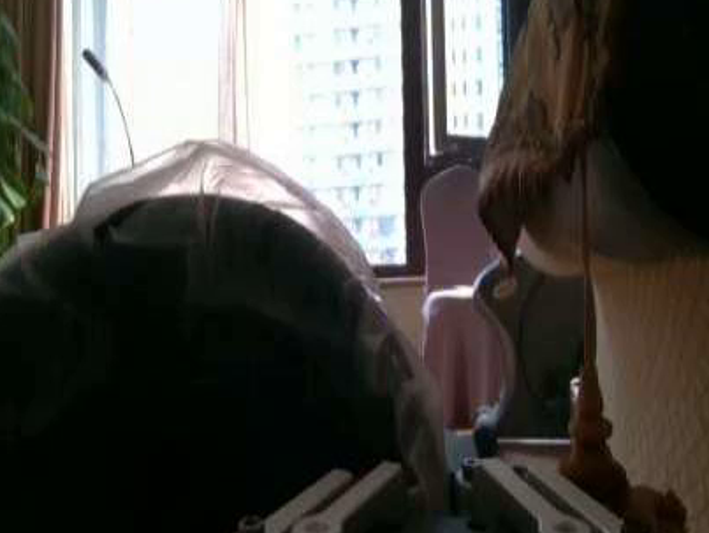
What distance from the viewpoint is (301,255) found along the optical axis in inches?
9.09

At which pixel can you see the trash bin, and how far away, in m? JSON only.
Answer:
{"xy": [159, 398], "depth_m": 0.228}

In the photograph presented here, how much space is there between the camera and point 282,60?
3.217 metres

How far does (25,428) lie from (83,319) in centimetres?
3.4

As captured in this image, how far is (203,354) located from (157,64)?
128.23 inches

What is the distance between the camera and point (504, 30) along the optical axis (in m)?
2.902

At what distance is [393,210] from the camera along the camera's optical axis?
10.263 ft

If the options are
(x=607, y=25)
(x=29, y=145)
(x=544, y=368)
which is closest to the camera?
(x=607, y=25)

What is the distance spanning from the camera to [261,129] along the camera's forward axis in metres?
3.064

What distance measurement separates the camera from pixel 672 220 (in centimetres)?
32.3

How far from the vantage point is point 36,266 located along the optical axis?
21.9 cm

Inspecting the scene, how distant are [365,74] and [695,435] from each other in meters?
2.819

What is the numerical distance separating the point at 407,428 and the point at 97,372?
0.118 meters

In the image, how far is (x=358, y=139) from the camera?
315.8 centimetres

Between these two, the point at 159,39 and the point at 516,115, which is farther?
the point at 159,39

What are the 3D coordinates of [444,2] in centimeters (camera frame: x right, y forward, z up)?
(44.3, 278.9, 97.3)

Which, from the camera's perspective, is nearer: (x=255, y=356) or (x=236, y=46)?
(x=255, y=356)

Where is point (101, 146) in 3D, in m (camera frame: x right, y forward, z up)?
(-1.403, 3.272, 0.499)
